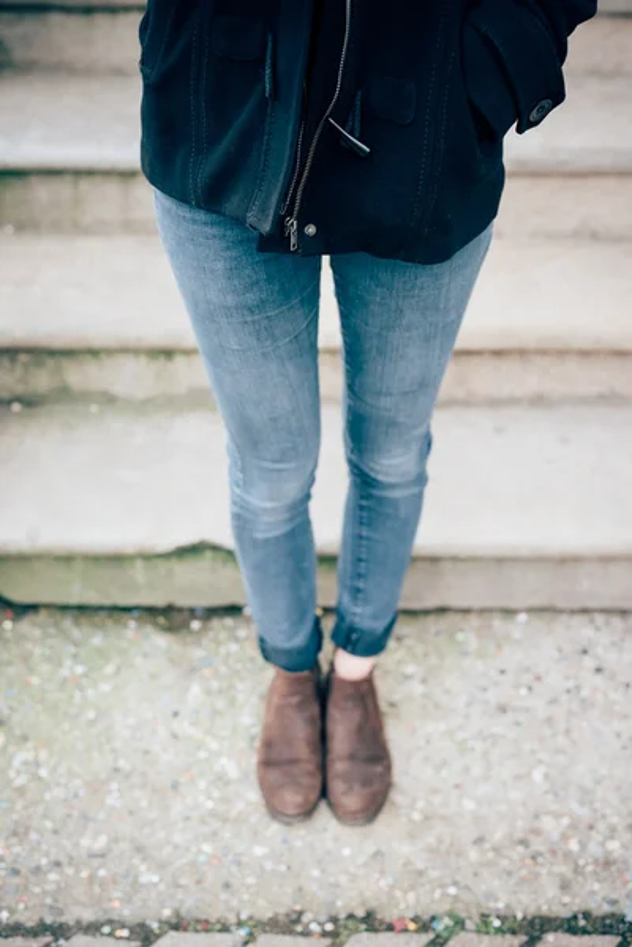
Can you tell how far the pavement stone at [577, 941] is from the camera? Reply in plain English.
About 1.77m.
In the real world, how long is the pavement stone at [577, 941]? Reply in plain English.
0.11m.
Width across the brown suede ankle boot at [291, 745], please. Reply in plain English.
I'd put it at 0.09m.
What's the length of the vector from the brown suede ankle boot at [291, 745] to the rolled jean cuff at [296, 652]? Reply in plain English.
Somewhere around 0.16m.
